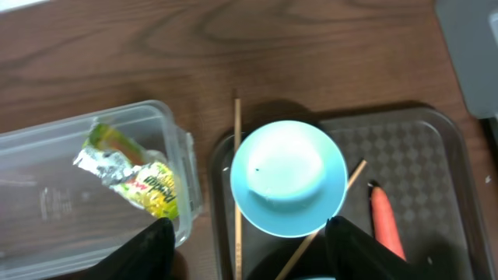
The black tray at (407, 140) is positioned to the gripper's right.
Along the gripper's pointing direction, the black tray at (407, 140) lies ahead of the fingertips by 0.20 m.
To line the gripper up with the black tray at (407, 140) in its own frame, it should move 0.19 m to the right and 0.06 m down.
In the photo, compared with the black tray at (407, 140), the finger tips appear lower.
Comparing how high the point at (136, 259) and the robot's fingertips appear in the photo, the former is lower.
